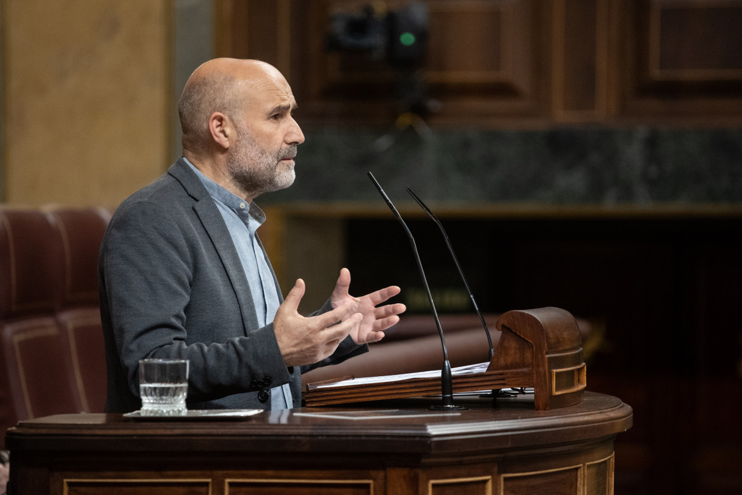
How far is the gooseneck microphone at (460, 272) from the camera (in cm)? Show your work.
Edges: (410, 187), (492, 356)
Physical span across the view ≈ 28.6 cm
Span in pixels = √((492 − 410)² + (356 − 187)²) = 188 px
Focal length ≈ 4730 px
Depth = focal length × physical span ÷ span in pixels = 4730 × 28.6 ÷ 188 = 719.6 cm
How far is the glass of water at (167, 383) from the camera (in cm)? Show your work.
Edges: (161, 359), (161, 414)
Physical span across the view ≈ 8.1 cm
Span in pixels = 414 − 359 = 55 px
Depth = focal length × physical span ÷ span in pixels = 4730 × 8.1 ÷ 55 = 696.6 cm
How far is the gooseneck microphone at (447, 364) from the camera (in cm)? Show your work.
Edges: (375, 177), (442, 409)
Physical span across the view ≈ 35.9 cm
Span in pixels = √((442 − 375)² + (409 − 177)²) = 241 px
Depth = focal length × physical span ÷ span in pixels = 4730 × 35.9 ÷ 241 = 704.6 cm
